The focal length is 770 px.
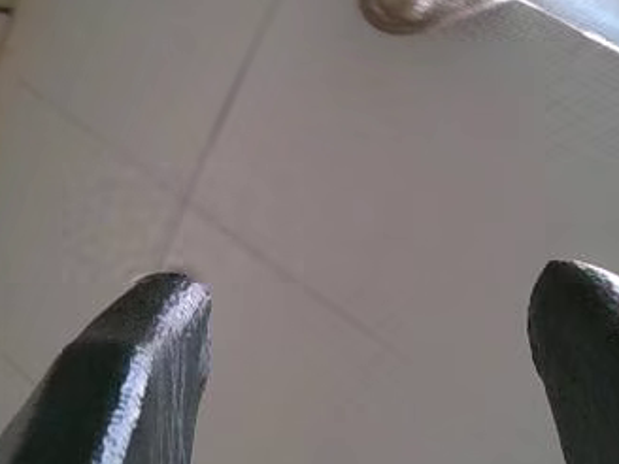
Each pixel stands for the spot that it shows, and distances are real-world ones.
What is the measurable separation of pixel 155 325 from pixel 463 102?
1.378ft

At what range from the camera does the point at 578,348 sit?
8.8cm

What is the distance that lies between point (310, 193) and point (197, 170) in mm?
93

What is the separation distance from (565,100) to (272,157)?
19.7cm

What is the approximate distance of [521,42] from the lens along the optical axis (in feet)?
1.499

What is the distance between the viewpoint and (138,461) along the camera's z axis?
65 millimetres

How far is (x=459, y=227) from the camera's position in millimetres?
487

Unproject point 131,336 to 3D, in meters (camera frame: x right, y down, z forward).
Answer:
(-0.018, 0.010, 0.076)

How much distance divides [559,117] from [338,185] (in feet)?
0.485

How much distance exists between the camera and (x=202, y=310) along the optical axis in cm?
10.0

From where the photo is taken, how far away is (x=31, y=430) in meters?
0.063

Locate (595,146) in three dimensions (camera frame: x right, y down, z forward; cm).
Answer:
(16.7, -5.0, 45.0)

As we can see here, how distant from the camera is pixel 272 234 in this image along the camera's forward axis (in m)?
0.546

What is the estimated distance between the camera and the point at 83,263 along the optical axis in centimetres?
62.2

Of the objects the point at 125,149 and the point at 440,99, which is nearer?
the point at 440,99

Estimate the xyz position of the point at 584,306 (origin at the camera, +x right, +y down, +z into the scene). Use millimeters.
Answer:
(32, 9, 88)

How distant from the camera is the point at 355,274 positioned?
52.3cm

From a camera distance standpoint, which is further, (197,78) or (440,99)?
(197,78)

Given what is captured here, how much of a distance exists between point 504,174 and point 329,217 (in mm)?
122
